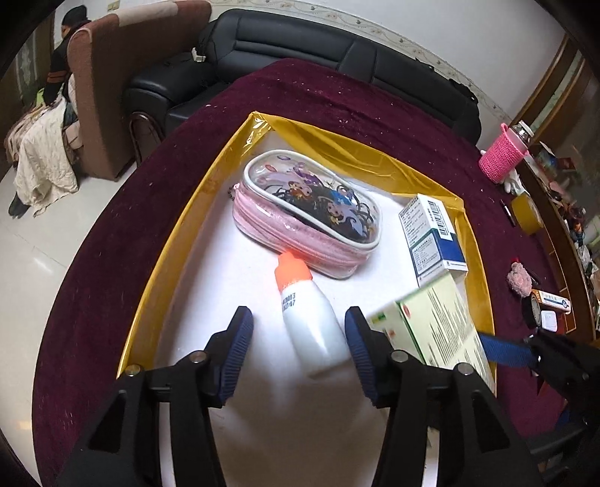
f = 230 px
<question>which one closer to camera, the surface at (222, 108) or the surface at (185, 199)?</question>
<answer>Between the surface at (222, 108) and the surface at (185, 199), the lens is nearest to the surface at (185, 199).</answer>
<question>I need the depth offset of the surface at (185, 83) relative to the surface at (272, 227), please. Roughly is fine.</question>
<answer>The additional distance from the camera to the surface at (185, 83), beyond the surface at (272, 227), is 0.63 meters.</answer>
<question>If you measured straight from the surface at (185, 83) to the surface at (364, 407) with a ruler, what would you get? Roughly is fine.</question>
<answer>A string stretched from the surface at (185, 83) to the surface at (364, 407) would measure 1.23 meters.</answer>
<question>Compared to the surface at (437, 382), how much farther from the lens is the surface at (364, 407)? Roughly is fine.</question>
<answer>The depth of the surface at (364, 407) exceeds that of the surface at (437, 382) by 0.05 meters.</answer>
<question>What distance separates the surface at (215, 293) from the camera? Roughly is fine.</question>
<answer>By my estimate, the surface at (215, 293) is 0.12 meters from the camera.</answer>
